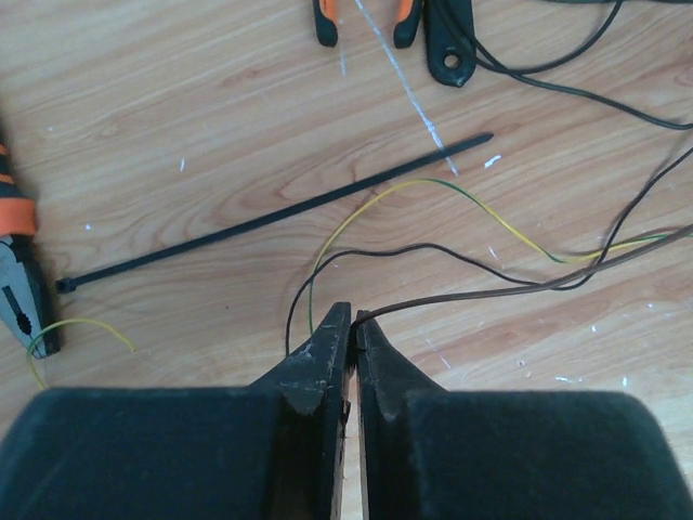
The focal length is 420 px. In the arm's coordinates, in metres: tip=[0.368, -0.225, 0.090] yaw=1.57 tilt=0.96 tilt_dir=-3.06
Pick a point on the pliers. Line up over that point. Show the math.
Pliers: pixel (27, 311)
Going straight down, the gripper lands at: (368, 310)
Gap right in the image ≈ -0.179 m
Gap up in the image ≈ -0.005 m
Image right, in the arm's axes = (cos(yaw), sin(yaw)) = (cos(1.57), sin(1.57)) = (0.001, 1.000)
Image up, in the arm's axes = (-sin(yaw), cos(yaw)) = (-1.000, 0.001)
Move = gap right × image right + gap up × image up = -0.179 × (0.001, 1.000) + (-0.005) × (-1.000, 0.001) = (0.005, -0.179) m
Target = tip + move = (0.368, -0.225) + (0.005, -0.179) = (0.373, -0.404) m
Distance to move = √(0.005² + (-0.179)²) = 0.179 m
Lined up already (within 0.02 m)? 0.179 ≥ 0.02, so no
